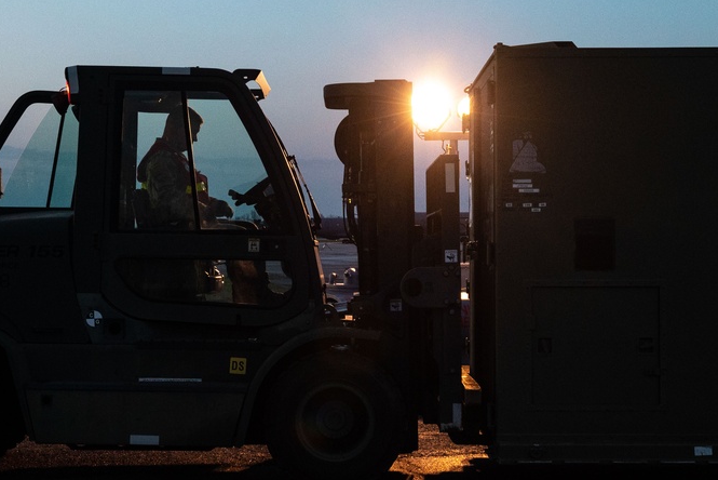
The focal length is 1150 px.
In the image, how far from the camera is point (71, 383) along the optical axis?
7.30 m

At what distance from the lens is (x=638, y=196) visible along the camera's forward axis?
6.88m

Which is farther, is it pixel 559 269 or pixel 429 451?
pixel 429 451

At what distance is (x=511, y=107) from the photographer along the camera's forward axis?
6.93 metres

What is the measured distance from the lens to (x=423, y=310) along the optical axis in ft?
24.8

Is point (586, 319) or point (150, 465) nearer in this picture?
point (586, 319)

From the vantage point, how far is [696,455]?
22.2 feet

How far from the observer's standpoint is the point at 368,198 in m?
7.66

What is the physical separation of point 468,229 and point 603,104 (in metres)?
1.70

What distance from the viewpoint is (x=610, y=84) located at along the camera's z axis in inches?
271

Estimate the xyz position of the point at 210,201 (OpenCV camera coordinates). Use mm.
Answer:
(-946, -243, 7331)

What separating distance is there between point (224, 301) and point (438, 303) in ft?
4.47

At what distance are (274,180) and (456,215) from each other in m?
1.17

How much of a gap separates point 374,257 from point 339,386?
0.95 metres

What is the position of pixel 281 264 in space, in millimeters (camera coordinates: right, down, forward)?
(-493, 154, 7310)

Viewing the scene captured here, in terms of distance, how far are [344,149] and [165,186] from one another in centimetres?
124

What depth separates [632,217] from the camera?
22.5 ft

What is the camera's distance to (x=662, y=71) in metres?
6.87

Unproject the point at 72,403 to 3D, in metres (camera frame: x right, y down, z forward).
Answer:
(-1.80, 1.03, 7.26)

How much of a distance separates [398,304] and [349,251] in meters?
65.4
